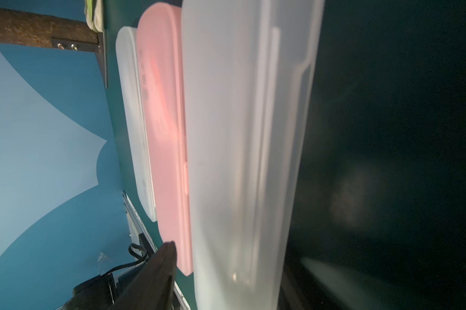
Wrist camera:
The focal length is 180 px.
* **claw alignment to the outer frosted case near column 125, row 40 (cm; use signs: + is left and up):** (10.1, 9.9)
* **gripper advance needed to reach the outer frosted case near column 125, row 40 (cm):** 14.8
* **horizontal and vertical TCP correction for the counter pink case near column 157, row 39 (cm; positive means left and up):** (4.5, 9.6)
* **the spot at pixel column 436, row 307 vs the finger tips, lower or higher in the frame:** lower
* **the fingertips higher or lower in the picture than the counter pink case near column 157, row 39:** lower
